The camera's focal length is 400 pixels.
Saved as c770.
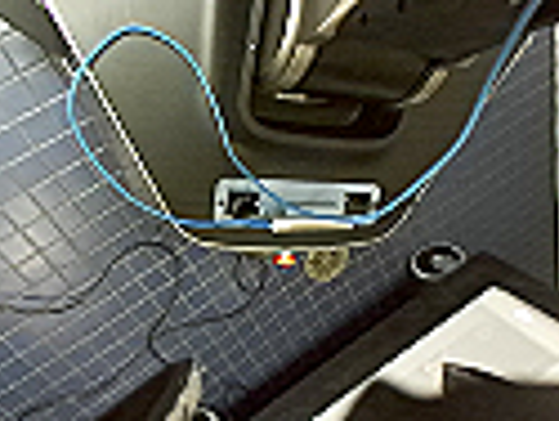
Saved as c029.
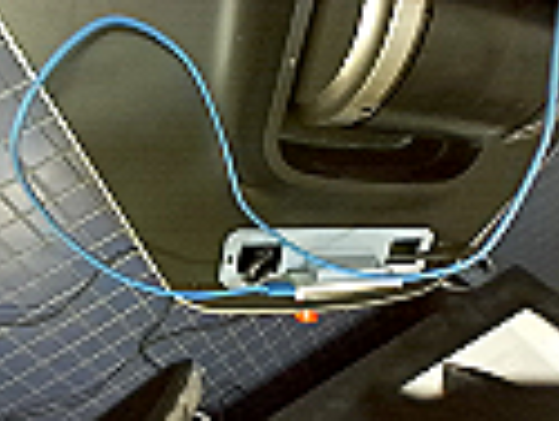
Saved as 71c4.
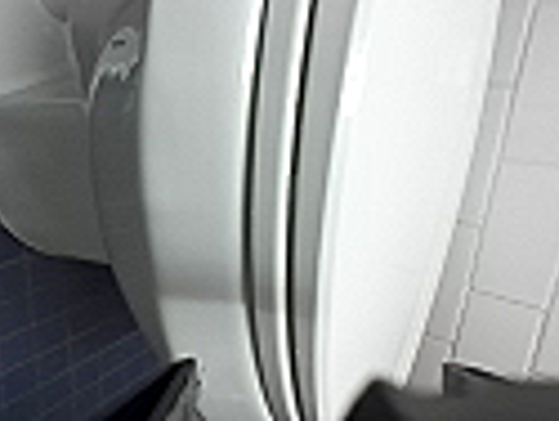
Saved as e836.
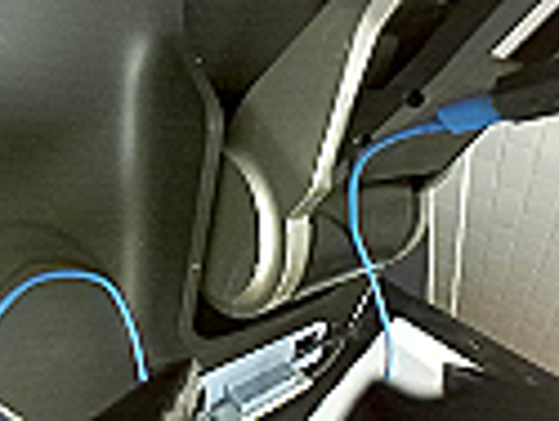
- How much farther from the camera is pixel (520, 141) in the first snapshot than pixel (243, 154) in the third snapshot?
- 938 mm.
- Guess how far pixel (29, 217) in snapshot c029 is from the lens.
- About 551 mm.
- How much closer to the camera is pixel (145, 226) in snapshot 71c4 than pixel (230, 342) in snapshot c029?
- 668 mm.
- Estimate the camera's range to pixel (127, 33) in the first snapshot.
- About 339 mm.
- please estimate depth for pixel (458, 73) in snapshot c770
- About 508 mm.
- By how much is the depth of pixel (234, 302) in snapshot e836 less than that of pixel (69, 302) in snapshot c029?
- 390 mm.
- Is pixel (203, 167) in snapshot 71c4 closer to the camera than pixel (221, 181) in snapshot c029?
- Yes.
